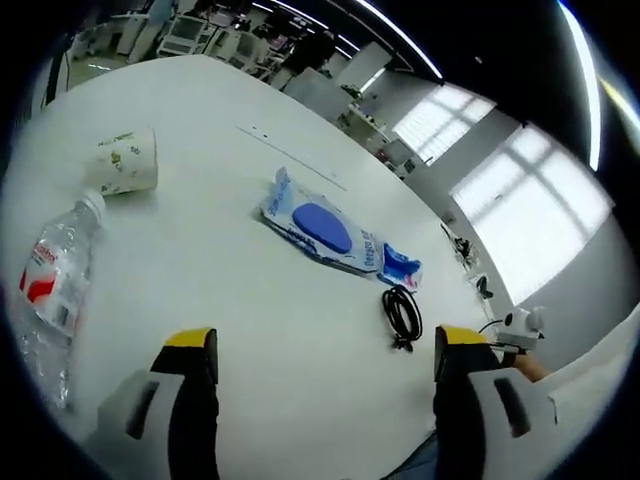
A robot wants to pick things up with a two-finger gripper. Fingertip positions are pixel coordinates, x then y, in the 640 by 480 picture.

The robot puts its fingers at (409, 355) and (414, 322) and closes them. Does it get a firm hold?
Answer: No

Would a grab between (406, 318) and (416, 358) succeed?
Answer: Yes

